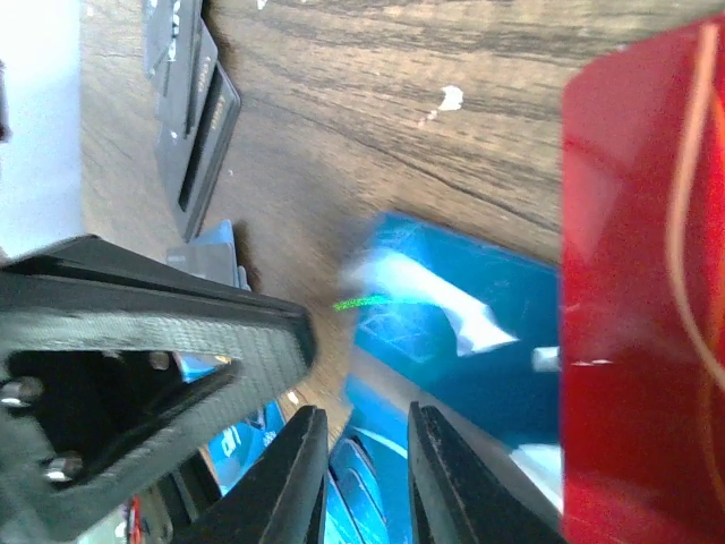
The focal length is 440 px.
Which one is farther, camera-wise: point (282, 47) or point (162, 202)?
Point (162, 202)
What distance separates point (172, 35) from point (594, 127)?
0.20 metres
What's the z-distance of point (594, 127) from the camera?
0.07 metres
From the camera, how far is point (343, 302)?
0.13 metres
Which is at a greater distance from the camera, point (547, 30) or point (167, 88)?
Point (167, 88)
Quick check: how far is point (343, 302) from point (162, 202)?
0.17 metres
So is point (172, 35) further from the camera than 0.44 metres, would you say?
No
